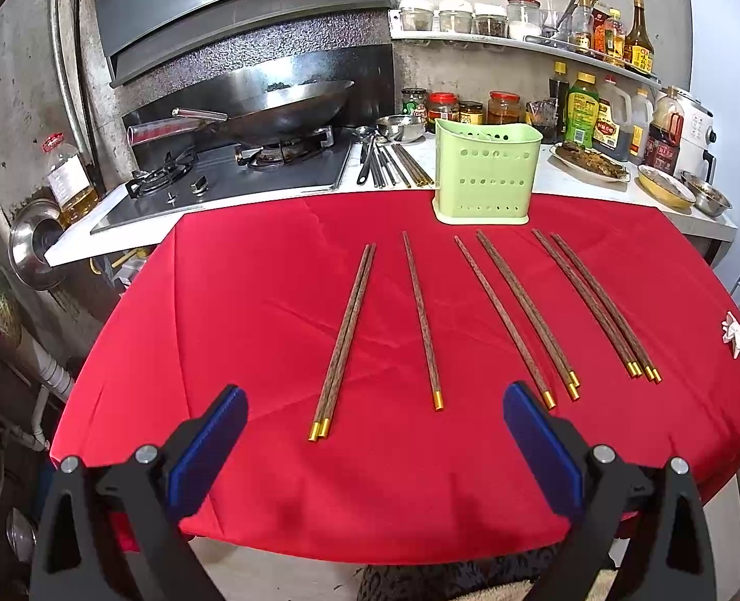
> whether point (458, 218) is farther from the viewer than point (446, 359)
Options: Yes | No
Yes
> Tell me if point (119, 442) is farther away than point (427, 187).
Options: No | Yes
No
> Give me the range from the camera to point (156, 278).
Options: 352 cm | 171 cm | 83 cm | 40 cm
40 cm
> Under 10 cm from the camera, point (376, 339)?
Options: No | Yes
No
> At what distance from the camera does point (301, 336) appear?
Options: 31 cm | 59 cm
31 cm
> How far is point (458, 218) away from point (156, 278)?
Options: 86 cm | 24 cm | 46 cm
46 cm
